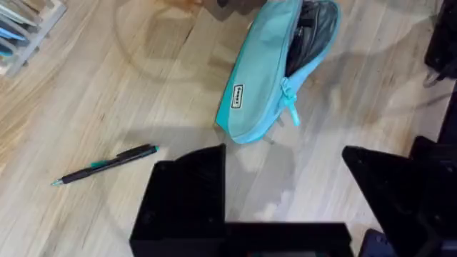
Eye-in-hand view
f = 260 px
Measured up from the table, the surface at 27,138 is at 0.0 in.
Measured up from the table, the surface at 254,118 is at 2.7 in.
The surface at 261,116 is 3.0 in above the table.
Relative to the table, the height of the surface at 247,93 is 2.2 in.
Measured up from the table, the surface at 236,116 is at 1.7 in.
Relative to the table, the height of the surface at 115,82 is 0.0 in.
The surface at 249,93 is 2.3 in above the table.
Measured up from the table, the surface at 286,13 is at 3.2 in.
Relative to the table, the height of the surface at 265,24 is 2.6 in.
